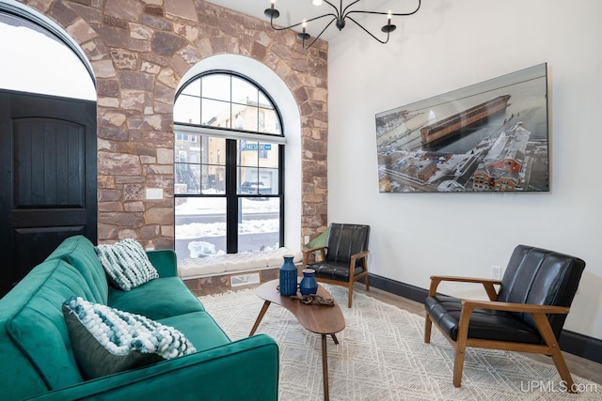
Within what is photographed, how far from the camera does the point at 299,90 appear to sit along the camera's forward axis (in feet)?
14.3

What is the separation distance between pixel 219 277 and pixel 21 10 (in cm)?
330

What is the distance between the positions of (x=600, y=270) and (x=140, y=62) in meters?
4.38

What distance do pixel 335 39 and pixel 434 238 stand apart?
3050 mm

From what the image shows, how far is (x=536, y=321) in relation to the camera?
1849 mm

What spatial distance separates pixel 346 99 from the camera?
169 inches

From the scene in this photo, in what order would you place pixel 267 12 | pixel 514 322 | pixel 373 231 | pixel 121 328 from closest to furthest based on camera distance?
pixel 121 328 → pixel 514 322 → pixel 267 12 → pixel 373 231

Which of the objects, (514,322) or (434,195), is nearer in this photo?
(514,322)

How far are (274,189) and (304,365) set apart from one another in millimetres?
2965

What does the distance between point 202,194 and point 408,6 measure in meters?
3.29

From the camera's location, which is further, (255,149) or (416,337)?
(255,149)

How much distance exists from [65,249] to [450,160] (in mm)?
3059

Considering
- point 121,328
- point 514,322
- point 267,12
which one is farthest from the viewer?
point 267,12

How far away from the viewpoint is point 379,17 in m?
3.75

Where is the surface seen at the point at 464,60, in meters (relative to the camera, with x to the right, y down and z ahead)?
(1.51, -1.30, 2.92)

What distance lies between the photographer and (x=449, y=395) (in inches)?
71.9

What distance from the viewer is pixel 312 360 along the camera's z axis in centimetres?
220

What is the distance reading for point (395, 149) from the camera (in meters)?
3.49

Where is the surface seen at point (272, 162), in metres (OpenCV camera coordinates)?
(-0.43, -0.57, 4.73)

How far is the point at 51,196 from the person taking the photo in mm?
3127

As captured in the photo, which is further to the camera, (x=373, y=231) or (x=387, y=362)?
(x=373, y=231)

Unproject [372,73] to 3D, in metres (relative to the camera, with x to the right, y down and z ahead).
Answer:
(0.88, -1.56, 3.86)

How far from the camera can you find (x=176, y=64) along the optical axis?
3.52 m
